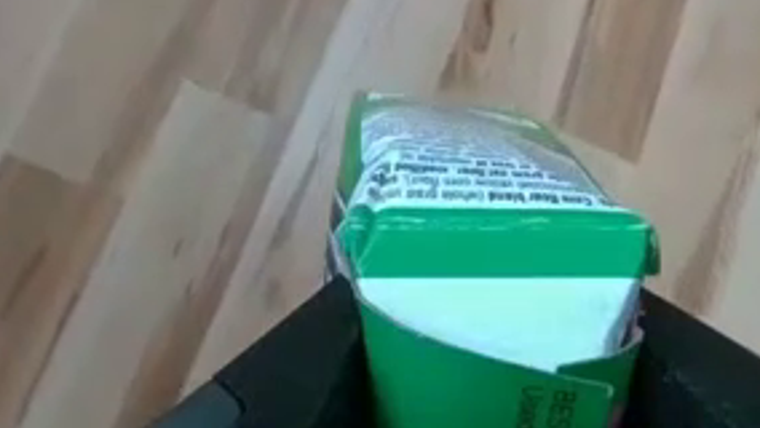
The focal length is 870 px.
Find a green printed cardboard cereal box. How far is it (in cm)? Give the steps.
Pixel: (496, 260)
Edges: (370, 366), (632, 366)
Span in the image = 632 - 370 = 262 px
Physical span ~ 2.5 cm
Distance = focal length * physical span / span in the image = 870 * 2.5 / 262 = 8.3 cm
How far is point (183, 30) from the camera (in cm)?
32.1
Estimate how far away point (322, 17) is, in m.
0.335
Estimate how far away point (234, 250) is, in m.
0.310
